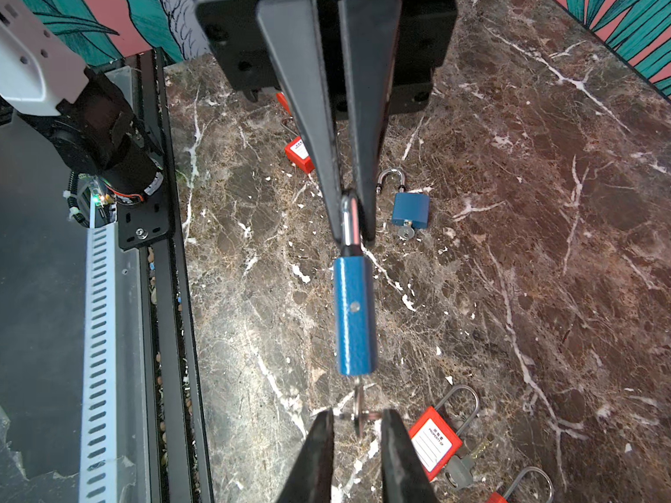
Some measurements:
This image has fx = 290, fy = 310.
Q: Is the blue padlock located at 354,314 less than 0.07 meters out from the lens? (yes/no)
A: no
Q: distance from camera to the marble table located at 596,282?
A: 0.313 meters
Q: depth from camera for the spot at pixel 553,266
A: 0.327 meters
Q: Distance from the marble table located at 596,282 to the blue padlock located at 354,314?
A: 0.363 meters
Q: Which object has the greater depth, the spot at pixel 77,5 or the spot at pixel 31,99?
A: the spot at pixel 77,5
Q: what's the gap in depth from the spot at pixel 65,146 to the spot at pixel 223,200
A: 0.097 meters
Q: Compute the depth of the spot at pixel 436,289 in camera coordinates.
A: 0.337 meters
Q: In three-dimensional space, how far apart are the spot at pixel 258,409 and the spot at pixel 553,266?
A: 0.361 meters
